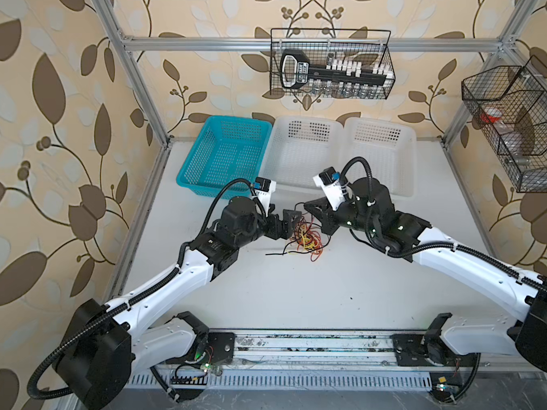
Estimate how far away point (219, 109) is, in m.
1.14
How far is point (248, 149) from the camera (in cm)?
119.1
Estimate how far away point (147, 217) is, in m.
1.02
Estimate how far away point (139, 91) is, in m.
1.05
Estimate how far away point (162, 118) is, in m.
1.19
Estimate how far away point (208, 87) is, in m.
1.07
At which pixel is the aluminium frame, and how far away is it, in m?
(134, 67), 0.998 m
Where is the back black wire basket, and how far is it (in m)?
(305, 62), 0.831 m
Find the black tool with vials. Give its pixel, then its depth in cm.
(342, 77), 83.8 cm
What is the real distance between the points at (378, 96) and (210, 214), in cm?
59.6
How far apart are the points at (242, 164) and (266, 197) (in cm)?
46.3
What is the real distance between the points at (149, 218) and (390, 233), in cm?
79.4
